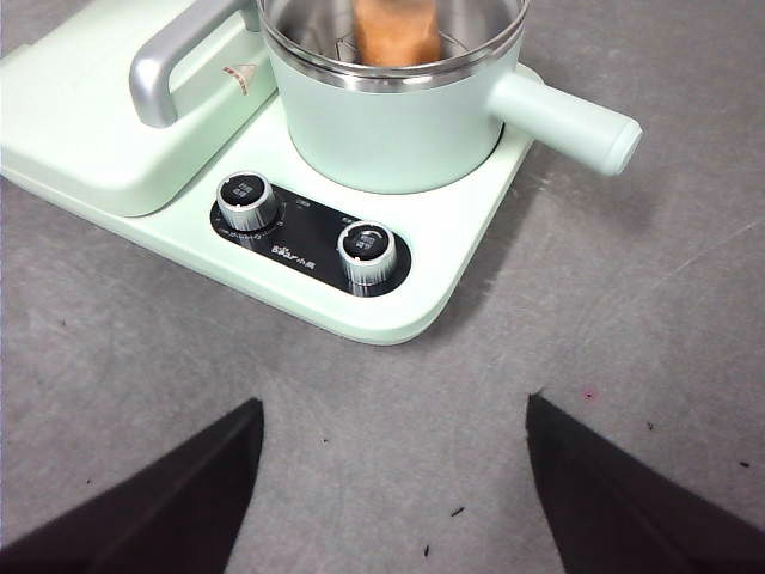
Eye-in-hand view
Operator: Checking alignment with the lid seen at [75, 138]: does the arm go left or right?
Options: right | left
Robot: left
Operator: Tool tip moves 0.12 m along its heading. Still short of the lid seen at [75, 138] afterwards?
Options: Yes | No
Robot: Yes
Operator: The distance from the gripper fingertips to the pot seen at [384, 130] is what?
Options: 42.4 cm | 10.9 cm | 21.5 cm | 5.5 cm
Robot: 21.5 cm
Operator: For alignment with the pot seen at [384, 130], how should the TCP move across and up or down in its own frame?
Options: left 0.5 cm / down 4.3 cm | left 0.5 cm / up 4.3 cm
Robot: left 0.5 cm / up 4.3 cm
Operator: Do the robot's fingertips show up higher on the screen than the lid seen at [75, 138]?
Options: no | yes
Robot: no
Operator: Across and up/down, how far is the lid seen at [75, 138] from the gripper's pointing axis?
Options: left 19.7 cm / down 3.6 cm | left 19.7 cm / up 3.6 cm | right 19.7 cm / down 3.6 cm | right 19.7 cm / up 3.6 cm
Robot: left 19.7 cm / up 3.6 cm
